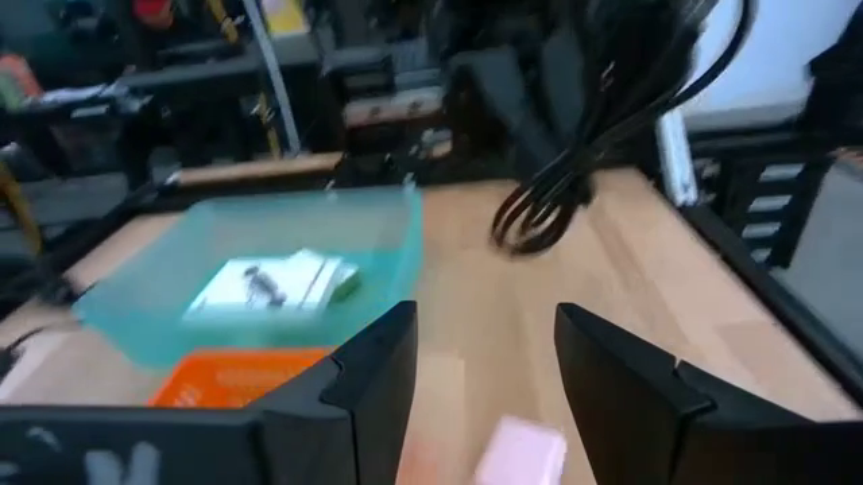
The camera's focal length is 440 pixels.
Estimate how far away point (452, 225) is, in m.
0.507
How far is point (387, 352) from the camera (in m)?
0.077
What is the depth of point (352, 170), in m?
0.629
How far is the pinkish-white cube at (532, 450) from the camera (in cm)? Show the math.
Physical size ≈ 4.3 cm
Opposite edges: (486, 450), (567, 450)
Size in pixels = 567 - 486 = 81 px
Distance from the camera = focal length × physical size / size in pixels = 440 × 4.3 / 81 = 23.4 cm
